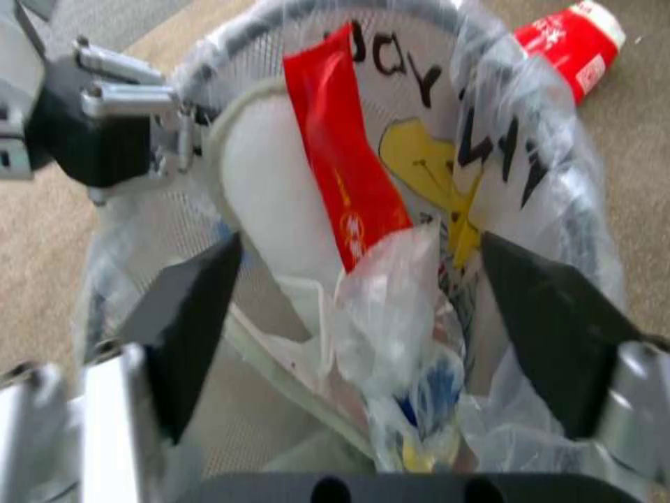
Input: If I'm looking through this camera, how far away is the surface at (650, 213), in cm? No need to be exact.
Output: 42 centimetres
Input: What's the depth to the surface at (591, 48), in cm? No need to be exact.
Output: 49 centimetres
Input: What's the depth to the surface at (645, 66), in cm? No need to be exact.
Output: 51 centimetres
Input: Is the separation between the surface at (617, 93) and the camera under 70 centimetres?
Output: yep
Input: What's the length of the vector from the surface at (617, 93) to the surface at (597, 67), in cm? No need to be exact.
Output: 5 centimetres
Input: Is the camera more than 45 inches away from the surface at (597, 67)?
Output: nope
